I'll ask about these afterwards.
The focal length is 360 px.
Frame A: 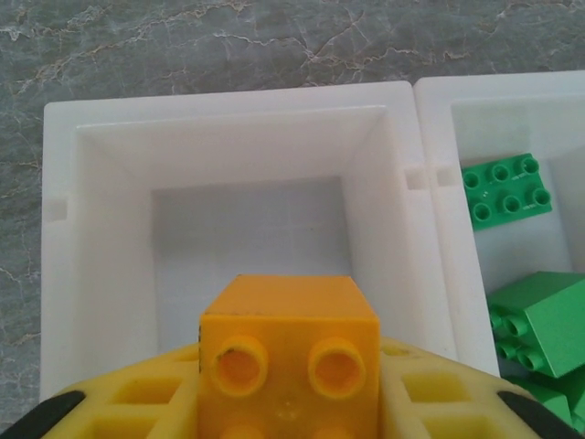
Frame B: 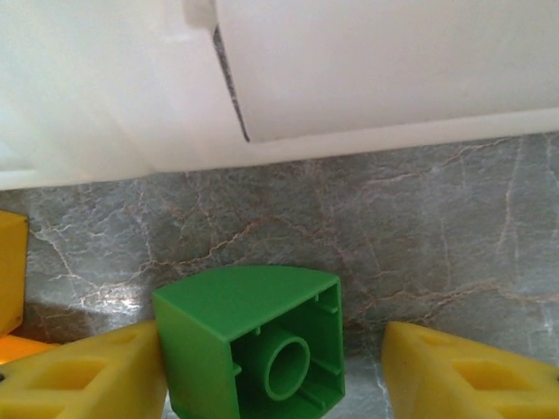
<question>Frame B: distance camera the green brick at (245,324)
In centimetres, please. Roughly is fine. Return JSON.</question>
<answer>{"answer_cm": 7}</answer>
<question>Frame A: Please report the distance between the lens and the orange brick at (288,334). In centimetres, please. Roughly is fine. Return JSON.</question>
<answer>{"answer_cm": 6}</answer>
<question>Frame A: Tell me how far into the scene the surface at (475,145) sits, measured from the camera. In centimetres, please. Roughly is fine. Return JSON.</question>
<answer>{"answer_cm": 15}</answer>
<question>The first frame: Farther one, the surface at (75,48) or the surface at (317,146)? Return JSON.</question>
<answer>{"answer": "surface at (75,48)"}</answer>
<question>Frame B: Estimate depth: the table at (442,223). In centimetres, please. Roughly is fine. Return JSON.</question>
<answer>{"answer_cm": 9}</answer>
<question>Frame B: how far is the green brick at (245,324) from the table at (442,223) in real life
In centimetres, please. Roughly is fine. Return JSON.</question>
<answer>{"answer_cm": 5}</answer>
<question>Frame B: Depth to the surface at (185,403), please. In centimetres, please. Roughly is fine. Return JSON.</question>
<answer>{"answer_cm": 8}</answer>
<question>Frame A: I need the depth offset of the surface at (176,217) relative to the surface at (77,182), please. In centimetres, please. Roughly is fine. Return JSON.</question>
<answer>{"answer_cm": 7}</answer>
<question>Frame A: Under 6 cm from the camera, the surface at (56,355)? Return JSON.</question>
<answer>{"answer": false}</answer>
